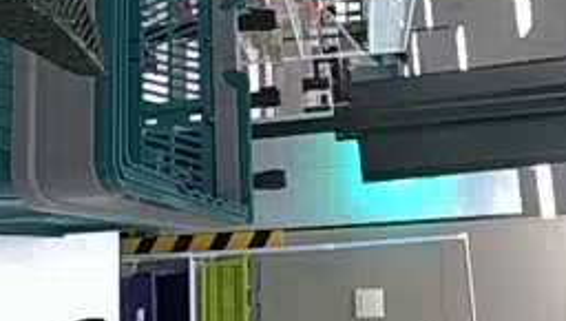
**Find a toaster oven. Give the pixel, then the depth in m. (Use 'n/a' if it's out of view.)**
n/a

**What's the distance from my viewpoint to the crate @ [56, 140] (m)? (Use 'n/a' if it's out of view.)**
about 0.26 metres

